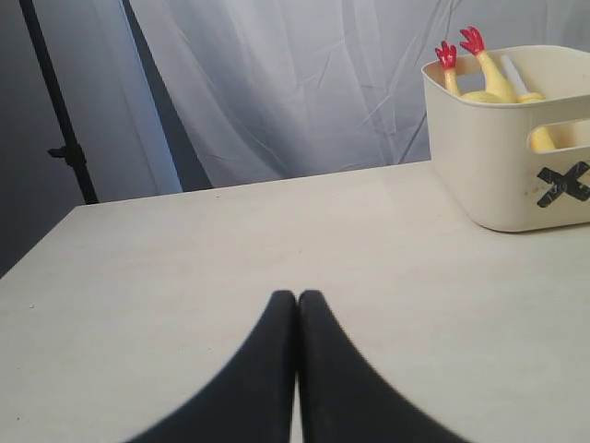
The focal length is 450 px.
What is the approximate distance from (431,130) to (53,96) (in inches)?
24.17

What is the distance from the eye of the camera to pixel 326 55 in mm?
797

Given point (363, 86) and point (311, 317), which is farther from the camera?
point (363, 86)

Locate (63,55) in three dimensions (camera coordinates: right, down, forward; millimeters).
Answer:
(-467, -292, 926)

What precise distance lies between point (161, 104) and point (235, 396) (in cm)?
99.6

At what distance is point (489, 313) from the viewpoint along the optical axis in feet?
1.313

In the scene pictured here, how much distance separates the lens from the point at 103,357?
0.434 metres

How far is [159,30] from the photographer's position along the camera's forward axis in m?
0.856

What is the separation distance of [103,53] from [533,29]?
81.4cm

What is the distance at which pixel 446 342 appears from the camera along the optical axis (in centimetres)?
37.9

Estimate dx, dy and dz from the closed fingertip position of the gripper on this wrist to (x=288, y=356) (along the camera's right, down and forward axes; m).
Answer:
(-0.003, -0.003, -0.034)

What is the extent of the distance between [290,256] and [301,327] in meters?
0.437

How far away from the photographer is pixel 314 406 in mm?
69

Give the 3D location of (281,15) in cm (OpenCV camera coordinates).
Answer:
(-2.2, -31.3, 77.1)

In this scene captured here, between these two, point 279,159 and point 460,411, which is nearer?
point 460,411

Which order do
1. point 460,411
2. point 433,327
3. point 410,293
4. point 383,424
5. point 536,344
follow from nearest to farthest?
point 383,424 < point 460,411 < point 536,344 < point 433,327 < point 410,293

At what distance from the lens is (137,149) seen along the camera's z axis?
111.2 centimetres

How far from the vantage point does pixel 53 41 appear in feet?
2.950

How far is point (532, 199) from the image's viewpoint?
0.469 metres

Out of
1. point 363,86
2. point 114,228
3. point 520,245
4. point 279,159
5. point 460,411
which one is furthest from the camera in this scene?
point 279,159

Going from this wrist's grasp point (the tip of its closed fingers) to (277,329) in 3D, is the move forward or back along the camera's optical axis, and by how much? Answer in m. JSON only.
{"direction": "back", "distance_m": 0.026}

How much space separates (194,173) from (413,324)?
0.771m

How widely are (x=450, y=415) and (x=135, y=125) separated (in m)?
0.937

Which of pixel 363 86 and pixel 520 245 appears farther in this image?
pixel 363 86

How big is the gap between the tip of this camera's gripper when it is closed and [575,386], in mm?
301

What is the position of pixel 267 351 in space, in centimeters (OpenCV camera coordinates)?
(-0.5, 2.8, 8.5)

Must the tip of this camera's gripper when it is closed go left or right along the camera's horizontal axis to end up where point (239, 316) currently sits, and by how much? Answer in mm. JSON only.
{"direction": "left", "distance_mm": 57}
